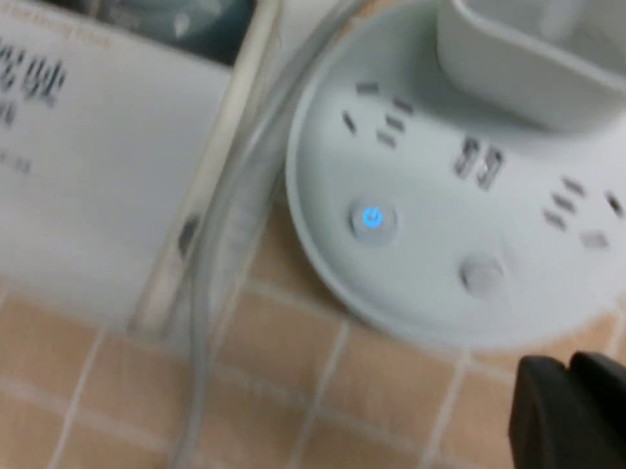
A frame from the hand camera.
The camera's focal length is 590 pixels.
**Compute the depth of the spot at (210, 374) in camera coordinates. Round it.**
approx. 24cm

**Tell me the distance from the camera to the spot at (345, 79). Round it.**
approx. 20cm

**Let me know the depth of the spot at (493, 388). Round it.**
approx. 22cm

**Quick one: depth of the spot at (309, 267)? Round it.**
approx. 23cm

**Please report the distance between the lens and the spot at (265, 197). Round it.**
approx. 23cm

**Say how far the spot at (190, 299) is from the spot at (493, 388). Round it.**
approx. 12cm

